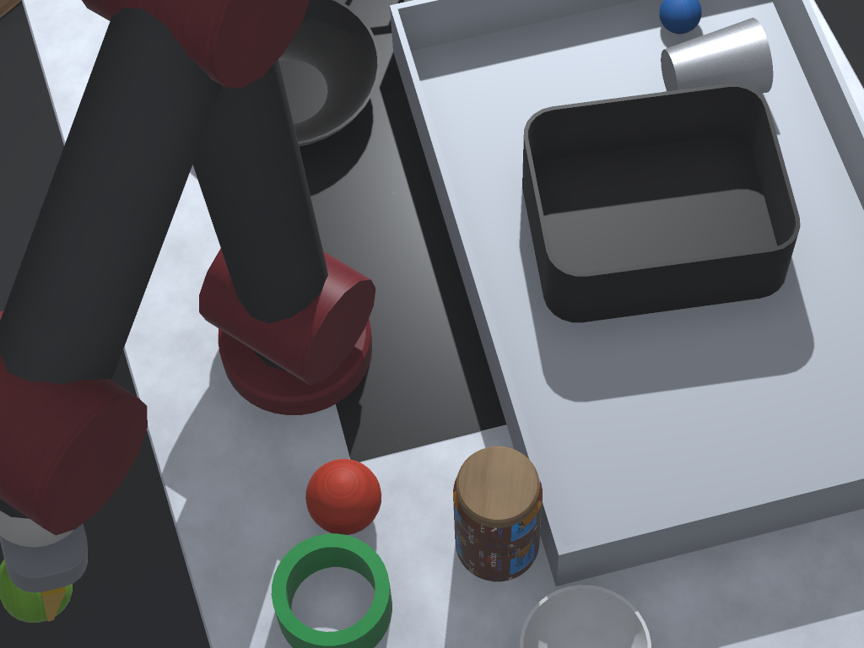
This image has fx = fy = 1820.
Q1. So which is further, the jar @ column 497, row 513 or the spot at column 337, row 248?
A1. spot at column 337, row 248

Q2. How far does the ball @ column 680, row 15 sit from the jar @ column 497, row 513, in meters? Digits only.
A2. 0.62

Q3. Guess how far the spot at column 265, row 109 is from the lens. Answer in meters. Digits only.
A3. 1.29

Q4. What's the z-distance of the bin @ column 657, row 202 from the camera, in meters? Digits only.
A4. 1.77

Q5. Checking: how far is the cup @ column 720, row 59 from my camera right now, in meters? Digits only.
A5. 1.77

Q6. The ball @ column 680, row 15 and the spot at column 477, row 565: which is further from the camera?
A6. ball @ column 680, row 15

